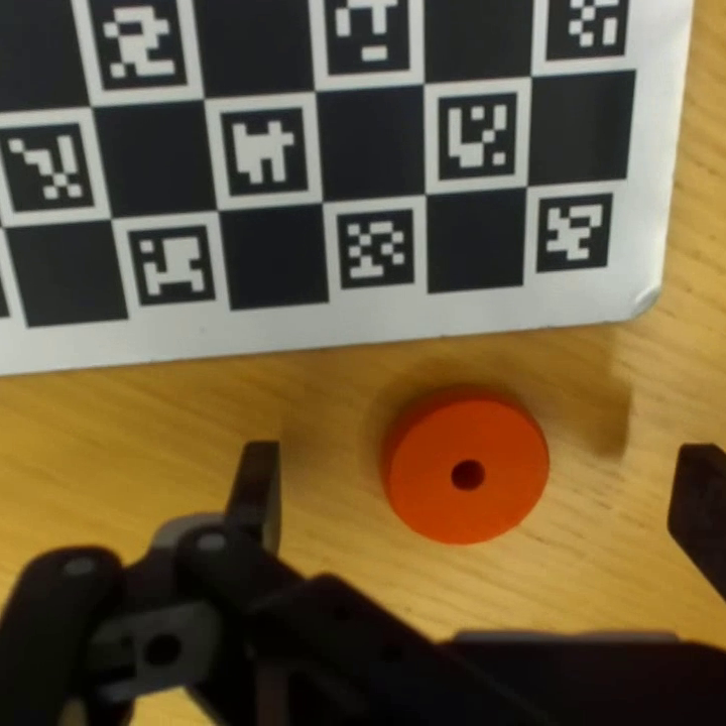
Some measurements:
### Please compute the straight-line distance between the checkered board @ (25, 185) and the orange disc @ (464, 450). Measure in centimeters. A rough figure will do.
It's about 10 centimeters.

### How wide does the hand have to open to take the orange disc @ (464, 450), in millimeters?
Just about 37 millimeters.

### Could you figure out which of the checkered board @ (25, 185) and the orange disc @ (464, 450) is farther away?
That's the orange disc.

